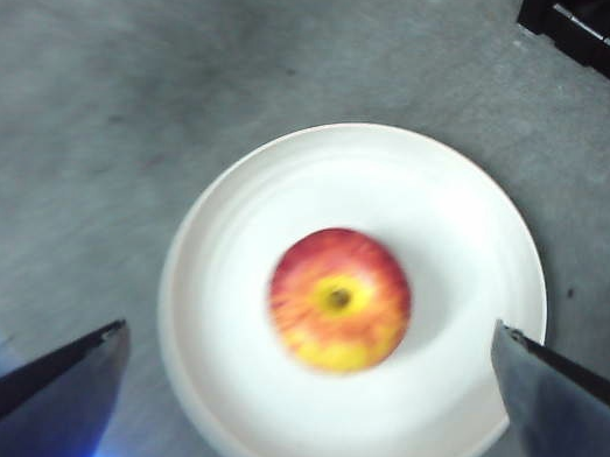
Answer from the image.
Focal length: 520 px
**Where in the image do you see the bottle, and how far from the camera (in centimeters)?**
I don't see any bottle in this image.

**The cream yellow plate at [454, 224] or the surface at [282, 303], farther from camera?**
Looks like the cream yellow plate at [454, 224].

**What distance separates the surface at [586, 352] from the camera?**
I'd estimate 26.7 centimeters.

